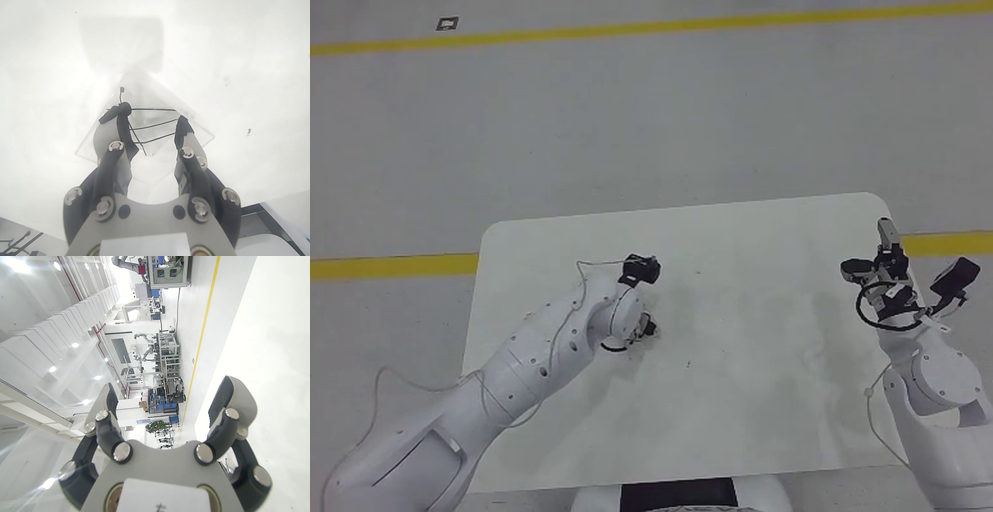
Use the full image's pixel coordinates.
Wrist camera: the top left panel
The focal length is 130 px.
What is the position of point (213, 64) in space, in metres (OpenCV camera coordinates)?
(0.057, -0.062, 0.121)

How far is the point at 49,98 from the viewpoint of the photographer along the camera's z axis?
0.134 meters

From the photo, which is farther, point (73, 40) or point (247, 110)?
point (247, 110)

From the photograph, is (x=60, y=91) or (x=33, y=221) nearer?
(x=60, y=91)

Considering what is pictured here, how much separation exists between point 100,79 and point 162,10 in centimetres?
8.0

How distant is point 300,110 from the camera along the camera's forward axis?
0.153 m

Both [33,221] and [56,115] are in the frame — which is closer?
[56,115]

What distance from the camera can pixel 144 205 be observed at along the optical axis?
6.4 cm

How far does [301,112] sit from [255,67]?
0.298 feet

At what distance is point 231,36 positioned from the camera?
0.356 feet

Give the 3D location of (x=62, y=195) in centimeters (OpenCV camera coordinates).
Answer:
(-16.5, 12.0, 23.3)

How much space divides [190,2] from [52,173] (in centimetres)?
27.3

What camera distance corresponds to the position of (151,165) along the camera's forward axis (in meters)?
0.199

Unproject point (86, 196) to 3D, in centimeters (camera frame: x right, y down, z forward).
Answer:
(-3.8, 3.8, 7.3)

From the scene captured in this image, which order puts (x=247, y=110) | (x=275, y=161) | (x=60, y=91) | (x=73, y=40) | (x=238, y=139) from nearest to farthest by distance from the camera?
1. (x=73, y=40)
2. (x=60, y=91)
3. (x=247, y=110)
4. (x=238, y=139)
5. (x=275, y=161)

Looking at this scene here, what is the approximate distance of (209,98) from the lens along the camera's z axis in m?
0.140

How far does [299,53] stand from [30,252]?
13.407 ft

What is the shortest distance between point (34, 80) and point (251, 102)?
23.1 centimetres

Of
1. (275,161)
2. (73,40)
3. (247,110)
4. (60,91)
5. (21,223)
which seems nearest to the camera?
(73,40)

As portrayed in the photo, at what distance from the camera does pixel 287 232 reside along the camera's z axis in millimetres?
331

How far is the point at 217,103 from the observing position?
14.4 centimetres

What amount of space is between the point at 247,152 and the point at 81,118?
23.1 centimetres

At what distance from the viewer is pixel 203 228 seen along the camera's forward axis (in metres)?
0.058
